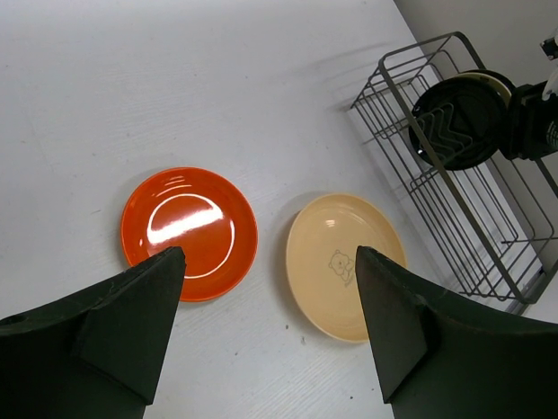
Is point (66, 350) nearer to the camera than point (19, 131), or the other way round? point (66, 350)
Distance between point (272, 126) and point (19, 131) please 298 millimeters
How much extra depth does point (51, 269) have over point (530, 404)? 285 millimeters
nearer the camera? point (146, 396) or point (272, 126) point (146, 396)
Guess how far point (16, 163) is from the lens. 349 millimeters
How much distance lies between point (530, 404) and point (146, 396), point to point? 102 millimeters
How far is point (16, 163) away from point (66, 350)? 362 millimeters
